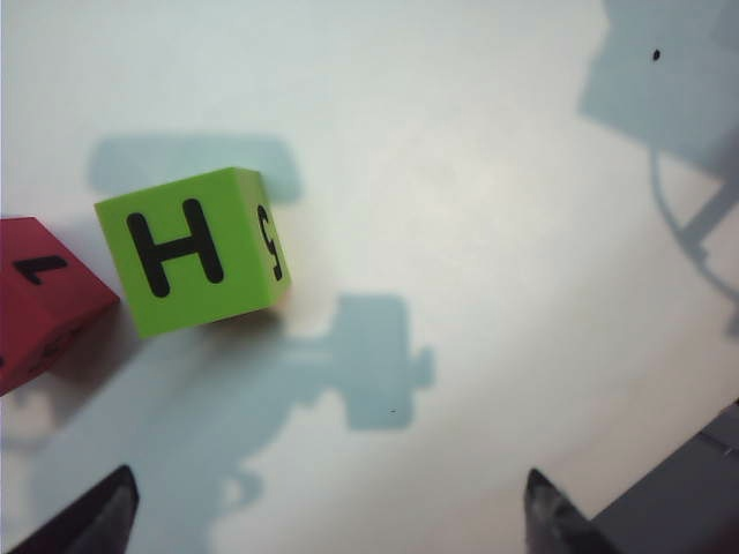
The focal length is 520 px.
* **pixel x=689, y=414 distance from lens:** 10 inches
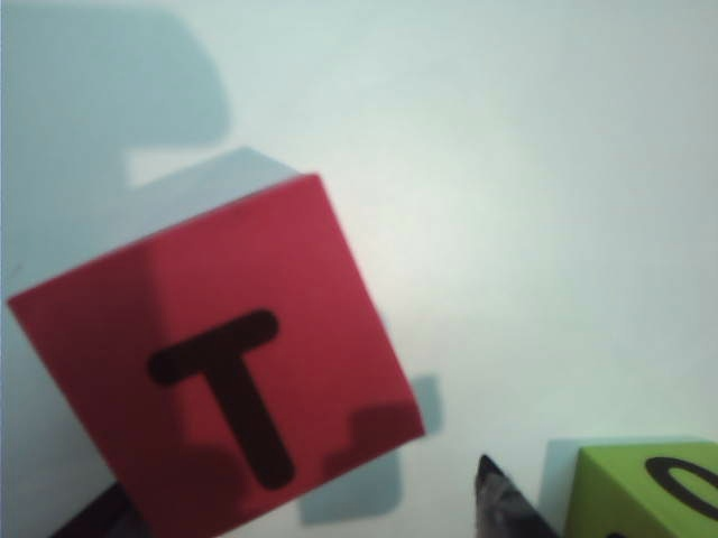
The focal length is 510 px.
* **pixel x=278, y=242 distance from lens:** 3 inches
